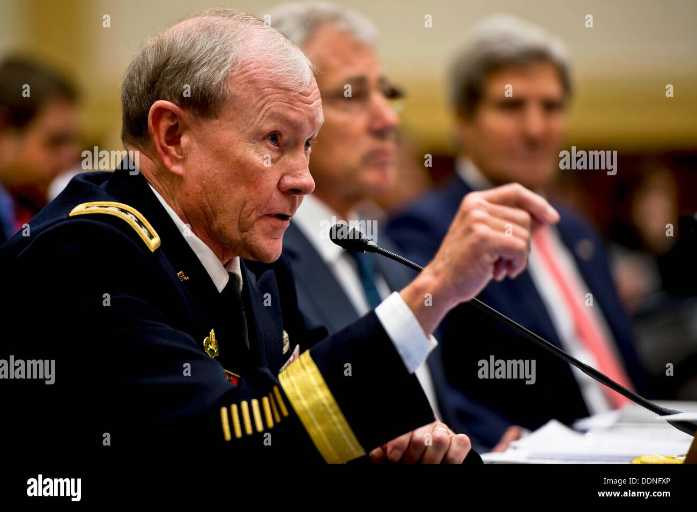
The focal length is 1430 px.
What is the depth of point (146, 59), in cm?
183.2
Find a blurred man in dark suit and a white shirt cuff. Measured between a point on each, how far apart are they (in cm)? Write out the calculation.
Blurred man in dark suit: at (559, 257), depth ≈ 312.1 cm
White shirt cuff: at (405, 332), depth ≈ 177.7 cm
Gap across the image ≈ 40.0 cm
Depth gap = 312.1 − 177.7 = 134.4 cm
Straight-line distance = √(gap across the image² + depth gap²) = √(40.0² + 134.4²) = 140.2 cm
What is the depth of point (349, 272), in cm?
259.1
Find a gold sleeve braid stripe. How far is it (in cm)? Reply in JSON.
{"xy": [320, 412], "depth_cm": 170.2}
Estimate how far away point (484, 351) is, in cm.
269.0
